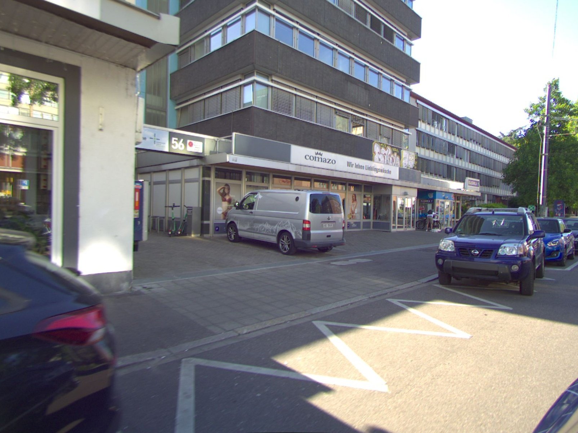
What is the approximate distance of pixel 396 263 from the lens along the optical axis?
390 inches

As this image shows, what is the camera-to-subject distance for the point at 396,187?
2154 cm

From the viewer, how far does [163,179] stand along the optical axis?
651 inches

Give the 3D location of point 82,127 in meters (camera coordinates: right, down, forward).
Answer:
(-3.13, -1.30, 5.43)

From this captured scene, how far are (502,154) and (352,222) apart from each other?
65.1m

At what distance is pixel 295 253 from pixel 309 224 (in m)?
1.13

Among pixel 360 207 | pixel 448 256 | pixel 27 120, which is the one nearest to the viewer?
pixel 27 120

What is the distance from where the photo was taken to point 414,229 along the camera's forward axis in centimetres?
2301

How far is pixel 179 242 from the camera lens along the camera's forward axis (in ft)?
39.6

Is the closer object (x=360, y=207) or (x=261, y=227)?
(x=261, y=227)

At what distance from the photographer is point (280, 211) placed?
1103 cm

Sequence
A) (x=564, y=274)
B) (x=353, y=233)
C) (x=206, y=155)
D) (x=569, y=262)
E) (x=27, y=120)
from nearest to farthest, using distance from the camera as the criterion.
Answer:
1. (x=27, y=120)
2. (x=564, y=274)
3. (x=569, y=262)
4. (x=206, y=155)
5. (x=353, y=233)

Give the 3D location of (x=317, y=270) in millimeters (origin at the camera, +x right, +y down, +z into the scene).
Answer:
(678, 1244, 8626)

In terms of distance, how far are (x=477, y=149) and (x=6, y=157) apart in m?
66.0

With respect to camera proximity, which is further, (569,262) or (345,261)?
(569,262)

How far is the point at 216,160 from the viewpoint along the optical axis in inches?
518

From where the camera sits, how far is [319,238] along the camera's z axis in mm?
10446

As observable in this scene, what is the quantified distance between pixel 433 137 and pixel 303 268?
47213 millimetres

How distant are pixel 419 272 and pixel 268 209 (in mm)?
4904

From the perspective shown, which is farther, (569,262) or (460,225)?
(569,262)

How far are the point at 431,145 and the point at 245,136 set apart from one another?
41.4 m

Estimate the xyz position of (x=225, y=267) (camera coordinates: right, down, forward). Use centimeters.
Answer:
(-145, 114, 829)

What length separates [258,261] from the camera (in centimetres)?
930
